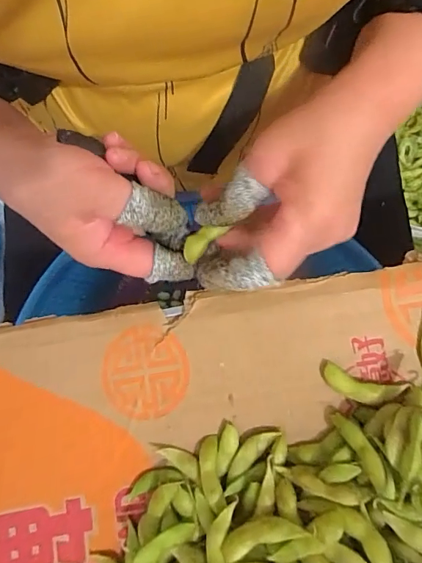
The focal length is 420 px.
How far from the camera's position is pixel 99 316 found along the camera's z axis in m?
0.292

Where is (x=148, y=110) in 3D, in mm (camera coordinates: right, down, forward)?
(-45, -122, 280)

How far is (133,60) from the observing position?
0.224m

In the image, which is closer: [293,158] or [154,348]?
[293,158]

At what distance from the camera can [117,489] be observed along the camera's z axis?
28.8cm

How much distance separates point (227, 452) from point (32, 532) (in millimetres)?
127

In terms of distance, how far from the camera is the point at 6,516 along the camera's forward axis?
289 millimetres

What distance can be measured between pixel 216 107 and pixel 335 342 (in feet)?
0.573

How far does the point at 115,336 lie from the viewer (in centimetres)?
28.8

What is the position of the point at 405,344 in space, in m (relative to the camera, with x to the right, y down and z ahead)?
(0.120, 0.035, 0.283)

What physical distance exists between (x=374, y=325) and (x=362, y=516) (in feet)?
0.325

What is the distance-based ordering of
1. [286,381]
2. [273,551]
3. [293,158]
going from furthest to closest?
[286,381], [273,551], [293,158]

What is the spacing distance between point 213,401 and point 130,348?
0.062 meters

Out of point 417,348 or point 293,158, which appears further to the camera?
point 417,348

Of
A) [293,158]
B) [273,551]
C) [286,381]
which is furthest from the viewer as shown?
[286,381]

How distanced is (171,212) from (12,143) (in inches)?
4.19

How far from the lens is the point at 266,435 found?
282mm

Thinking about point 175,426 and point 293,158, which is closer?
point 293,158

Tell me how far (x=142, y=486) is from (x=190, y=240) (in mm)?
150

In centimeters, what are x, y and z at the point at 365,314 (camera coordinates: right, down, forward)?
(9.7, 1.7, 28.3)

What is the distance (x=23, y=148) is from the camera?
24.2 centimetres

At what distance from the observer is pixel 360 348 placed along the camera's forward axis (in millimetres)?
284

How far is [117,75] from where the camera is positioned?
0.784ft
